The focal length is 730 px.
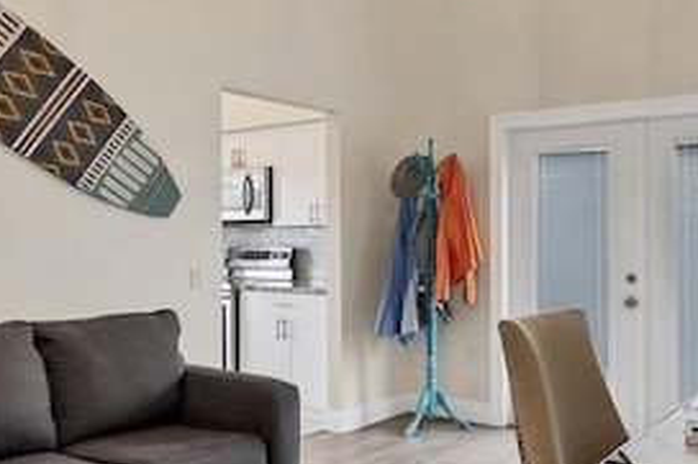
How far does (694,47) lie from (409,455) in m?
2.84

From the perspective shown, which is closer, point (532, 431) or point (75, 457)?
point (532, 431)

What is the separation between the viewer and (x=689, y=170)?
3945 mm

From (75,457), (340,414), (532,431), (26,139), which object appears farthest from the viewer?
(340,414)

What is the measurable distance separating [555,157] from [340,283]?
5.23 feet

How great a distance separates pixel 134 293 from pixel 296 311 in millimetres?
1613

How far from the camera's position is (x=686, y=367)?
394cm

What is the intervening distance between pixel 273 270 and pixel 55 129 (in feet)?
8.75

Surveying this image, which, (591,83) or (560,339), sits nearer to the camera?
(560,339)

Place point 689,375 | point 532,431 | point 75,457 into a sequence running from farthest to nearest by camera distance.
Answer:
point 689,375 → point 75,457 → point 532,431

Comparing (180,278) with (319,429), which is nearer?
(180,278)

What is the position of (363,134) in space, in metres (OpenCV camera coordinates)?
(0.13, -0.62, 4.75)

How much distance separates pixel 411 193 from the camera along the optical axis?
4.72 metres

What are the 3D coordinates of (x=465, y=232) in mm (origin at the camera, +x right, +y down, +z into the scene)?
(781, 3, 4652)

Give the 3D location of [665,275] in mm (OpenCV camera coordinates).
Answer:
(1873, 257, 4011)

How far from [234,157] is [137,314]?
2.84 m

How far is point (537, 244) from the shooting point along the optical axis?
4.60m

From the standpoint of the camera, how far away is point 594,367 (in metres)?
1.80

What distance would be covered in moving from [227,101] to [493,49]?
2.21 meters

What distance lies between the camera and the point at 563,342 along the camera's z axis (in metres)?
1.74

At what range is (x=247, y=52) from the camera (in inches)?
162

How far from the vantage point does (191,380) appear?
3208 mm

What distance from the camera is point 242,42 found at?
4.09m
